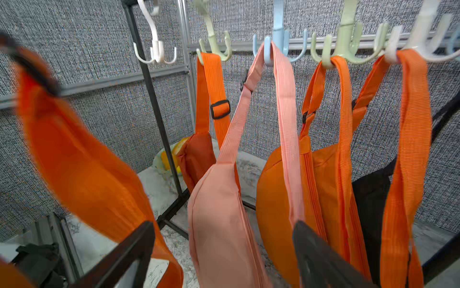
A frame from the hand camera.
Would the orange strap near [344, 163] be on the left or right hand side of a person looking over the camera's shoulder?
Right
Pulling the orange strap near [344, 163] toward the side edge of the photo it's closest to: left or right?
Right
